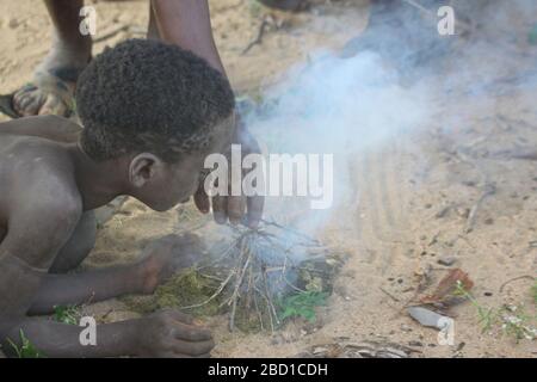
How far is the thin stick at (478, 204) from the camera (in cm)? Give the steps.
Edges: (494, 182), (464, 231)
Physical size ≈ 20.2 cm
Apparent size = √((494 - 464)² + (231 - 182)²) = 57 px
Focal length ≈ 910 px
Distance from the camera = focal length · physical size / apparent size = 910 · 20.2 / 57 = 322.5 cm
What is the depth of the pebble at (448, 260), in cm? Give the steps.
Edges: (437, 262), (457, 259)
Physical size ≈ 6.7 cm
Apparent size = √((457 - 437)² + (262 - 259)²) = 20 px
Distance from the camera = focal length · physical size / apparent size = 910 · 6.7 / 20 = 304.9 cm
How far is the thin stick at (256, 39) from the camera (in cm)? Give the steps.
Edges: (266, 17), (242, 54)
Physical size ≈ 21.2 cm
Apparent size = √((266 - 242)² + (54 - 17)²) = 44 px
Distance from the camera = focal length · physical size / apparent size = 910 · 21.2 / 44 = 438.5 cm
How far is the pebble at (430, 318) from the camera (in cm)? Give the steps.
Edges: (407, 310), (447, 325)
Physical size ≈ 12.7 cm
Apparent size = √((447 - 407)² + (325 - 310)²) = 43 px
Distance from the camera = focal length · physical size / apparent size = 910 · 12.7 / 43 = 268.8 cm
